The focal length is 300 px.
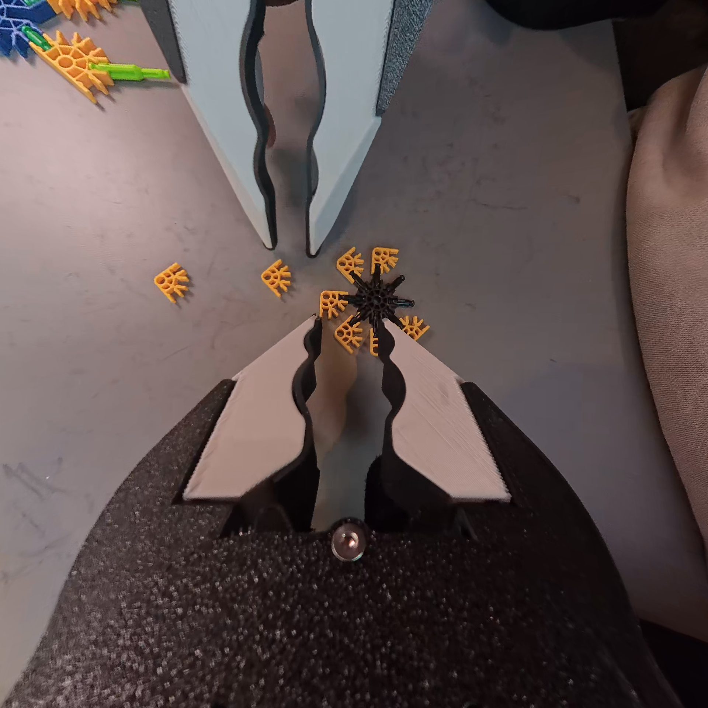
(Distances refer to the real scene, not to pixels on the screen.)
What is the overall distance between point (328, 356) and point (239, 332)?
46mm

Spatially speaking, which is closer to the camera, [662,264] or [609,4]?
[662,264]

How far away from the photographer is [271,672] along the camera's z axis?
39mm

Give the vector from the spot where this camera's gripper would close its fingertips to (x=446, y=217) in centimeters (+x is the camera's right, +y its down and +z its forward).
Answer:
(5.4, -6.6, 2.2)

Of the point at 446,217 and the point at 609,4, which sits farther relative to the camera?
the point at 609,4

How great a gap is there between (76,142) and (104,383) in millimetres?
125

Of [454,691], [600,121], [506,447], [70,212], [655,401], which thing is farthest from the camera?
[600,121]

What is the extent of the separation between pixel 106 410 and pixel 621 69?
397mm

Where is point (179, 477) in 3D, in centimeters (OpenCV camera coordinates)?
(-3.9, 2.8, 6.7)

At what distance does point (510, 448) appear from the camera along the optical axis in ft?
0.24

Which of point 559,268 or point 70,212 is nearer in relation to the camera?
point 70,212

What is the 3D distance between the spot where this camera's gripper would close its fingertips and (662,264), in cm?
17.5

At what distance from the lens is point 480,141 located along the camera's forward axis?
0.18m

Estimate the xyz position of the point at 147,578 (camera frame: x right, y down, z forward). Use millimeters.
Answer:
(-35, 38, 51)

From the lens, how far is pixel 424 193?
0.17 m

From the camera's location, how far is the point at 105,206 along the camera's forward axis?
148 millimetres

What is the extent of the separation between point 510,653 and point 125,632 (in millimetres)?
54

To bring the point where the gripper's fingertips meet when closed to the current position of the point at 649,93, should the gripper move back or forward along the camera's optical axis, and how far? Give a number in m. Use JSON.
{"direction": "forward", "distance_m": 0.067}

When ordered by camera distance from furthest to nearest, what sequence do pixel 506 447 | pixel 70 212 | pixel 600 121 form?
pixel 600 121 > pixel 70 212 > pixel 506 447

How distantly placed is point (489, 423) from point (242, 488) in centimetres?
6.4

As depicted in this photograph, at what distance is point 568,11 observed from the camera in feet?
0.66

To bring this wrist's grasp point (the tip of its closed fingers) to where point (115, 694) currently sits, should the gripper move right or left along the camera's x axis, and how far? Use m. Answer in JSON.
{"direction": "left", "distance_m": 0.030}

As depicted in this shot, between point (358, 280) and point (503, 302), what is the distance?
85 millimetres

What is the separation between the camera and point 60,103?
0.501 ft

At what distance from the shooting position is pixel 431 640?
1.63 inches

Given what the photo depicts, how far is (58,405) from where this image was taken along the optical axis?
0.13 metres

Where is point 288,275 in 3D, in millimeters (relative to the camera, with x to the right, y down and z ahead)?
(-34, -41, 154)
